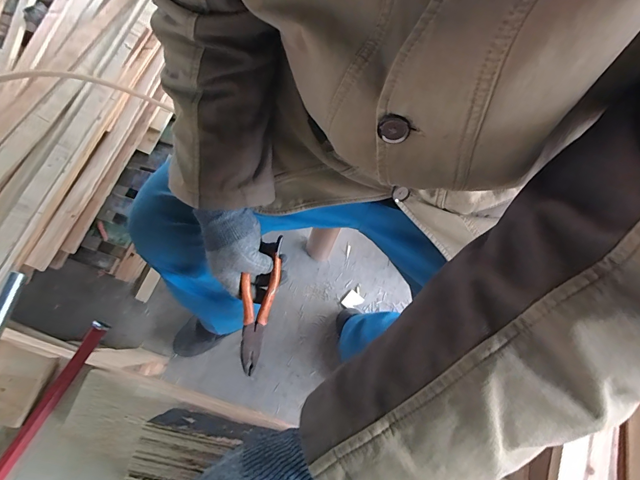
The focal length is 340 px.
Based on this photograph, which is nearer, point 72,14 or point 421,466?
point 421,466

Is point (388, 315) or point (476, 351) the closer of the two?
point (476, 351)

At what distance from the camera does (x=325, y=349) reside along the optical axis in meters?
0.91

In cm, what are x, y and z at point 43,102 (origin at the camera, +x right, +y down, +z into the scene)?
(-71.2, -35.4, 88.1)

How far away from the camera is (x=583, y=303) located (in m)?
0.16

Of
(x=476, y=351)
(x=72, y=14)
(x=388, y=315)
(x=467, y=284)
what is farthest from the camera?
(x=72, y=14)

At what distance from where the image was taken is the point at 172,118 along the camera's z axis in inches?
36.88

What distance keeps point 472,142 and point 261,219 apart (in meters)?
0.34

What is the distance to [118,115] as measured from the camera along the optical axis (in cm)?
87.6

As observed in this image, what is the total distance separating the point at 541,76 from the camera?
5.50 inches

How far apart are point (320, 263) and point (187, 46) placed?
682 mm

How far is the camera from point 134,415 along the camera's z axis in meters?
0.30

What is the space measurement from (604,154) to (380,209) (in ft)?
0.87

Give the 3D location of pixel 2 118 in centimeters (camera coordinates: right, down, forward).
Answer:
(-81.2, -31.1, 87.5)

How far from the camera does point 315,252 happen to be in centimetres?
92.6

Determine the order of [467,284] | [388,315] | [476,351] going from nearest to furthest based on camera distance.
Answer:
1. [476,351]
2. [467,284]
3. [388,315]

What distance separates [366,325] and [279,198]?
40.8cm

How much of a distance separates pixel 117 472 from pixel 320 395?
228 millimetres

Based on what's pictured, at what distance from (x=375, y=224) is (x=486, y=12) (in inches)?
12.42

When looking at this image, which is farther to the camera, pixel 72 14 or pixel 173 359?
pixel 72 14

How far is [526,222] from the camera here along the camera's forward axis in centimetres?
19.7

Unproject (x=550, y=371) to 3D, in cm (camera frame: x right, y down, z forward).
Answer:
(11.6, 6.6, 16.6)

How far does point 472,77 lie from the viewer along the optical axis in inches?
6.25
